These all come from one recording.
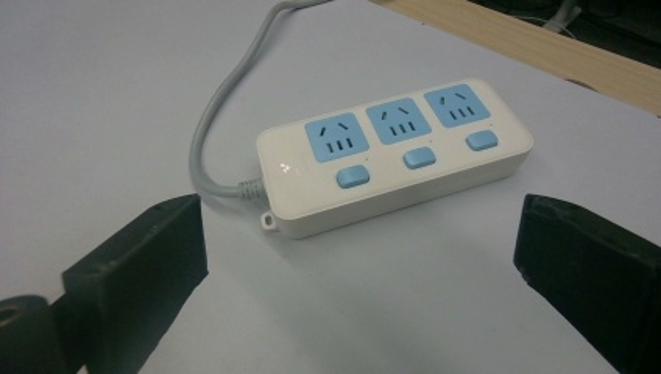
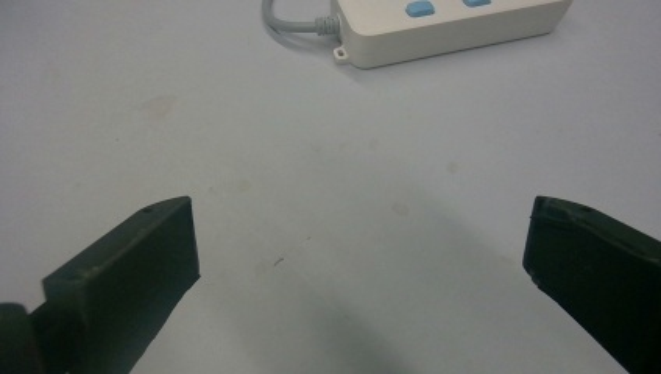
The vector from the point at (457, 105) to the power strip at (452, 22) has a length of 55 millimeters.
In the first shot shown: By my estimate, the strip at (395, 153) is 205 millimeters from the camera.
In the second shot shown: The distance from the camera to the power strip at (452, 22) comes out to 225 millimeters.
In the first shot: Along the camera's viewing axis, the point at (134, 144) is 260 millimeters out.
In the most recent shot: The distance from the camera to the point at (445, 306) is 161 millimeters.
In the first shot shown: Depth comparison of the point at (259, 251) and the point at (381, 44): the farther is the point at (381, 44).
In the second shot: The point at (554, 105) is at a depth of 225 millimeters.
